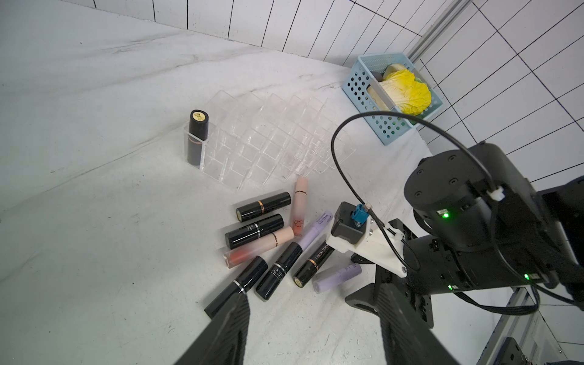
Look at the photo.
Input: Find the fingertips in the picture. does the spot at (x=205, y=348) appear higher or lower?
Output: Lower.
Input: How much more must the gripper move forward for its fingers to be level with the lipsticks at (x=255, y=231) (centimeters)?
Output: About 14.6 cm.
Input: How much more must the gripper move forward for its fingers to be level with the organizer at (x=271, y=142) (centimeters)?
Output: About 28.4 cm.
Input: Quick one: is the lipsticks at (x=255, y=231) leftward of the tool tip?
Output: Yes.
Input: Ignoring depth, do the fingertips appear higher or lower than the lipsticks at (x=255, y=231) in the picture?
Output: Lower.
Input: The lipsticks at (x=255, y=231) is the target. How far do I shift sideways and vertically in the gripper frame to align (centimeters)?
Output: 6.0 cm to the left and 8.2 cm down.
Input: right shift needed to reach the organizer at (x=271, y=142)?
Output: No.
